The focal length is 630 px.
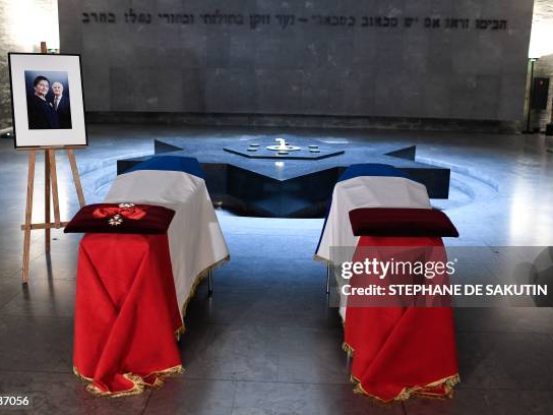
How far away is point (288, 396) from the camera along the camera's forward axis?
9.01ft

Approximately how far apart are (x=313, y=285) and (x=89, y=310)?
1689 mm

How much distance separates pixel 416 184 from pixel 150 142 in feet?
24.6

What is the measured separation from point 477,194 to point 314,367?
5.16 metres

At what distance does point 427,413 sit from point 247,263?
209 cm

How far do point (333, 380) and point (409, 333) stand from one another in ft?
1.39

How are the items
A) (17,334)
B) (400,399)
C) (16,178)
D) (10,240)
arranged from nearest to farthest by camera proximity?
1. (400,399)
2. (17,334)
3. (10,240)
4. (16,178)

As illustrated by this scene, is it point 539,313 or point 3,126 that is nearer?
point 539,313

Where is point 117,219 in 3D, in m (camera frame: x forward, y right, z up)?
(2.86, -0.73, -0.05)

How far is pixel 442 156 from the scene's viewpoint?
380 inches

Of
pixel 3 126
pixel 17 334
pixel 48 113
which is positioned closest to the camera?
pixel 17 334

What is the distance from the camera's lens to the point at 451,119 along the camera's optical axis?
1296 centimetres

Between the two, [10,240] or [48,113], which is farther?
[10,240]

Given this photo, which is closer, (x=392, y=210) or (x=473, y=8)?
(x=392, y=210)

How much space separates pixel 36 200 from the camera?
6207mm

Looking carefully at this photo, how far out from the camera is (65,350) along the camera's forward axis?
3.11 metres

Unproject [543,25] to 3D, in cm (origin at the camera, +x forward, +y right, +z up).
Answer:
(1271, 539, 367)

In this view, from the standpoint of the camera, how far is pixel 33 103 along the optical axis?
406 cm

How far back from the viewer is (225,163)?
267 inches

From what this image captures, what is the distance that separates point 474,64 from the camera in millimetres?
12418

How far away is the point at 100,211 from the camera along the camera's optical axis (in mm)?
2971

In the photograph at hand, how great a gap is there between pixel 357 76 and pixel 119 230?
10.3 m

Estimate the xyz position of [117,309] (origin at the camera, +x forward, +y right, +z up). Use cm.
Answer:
(282, -72, -46)
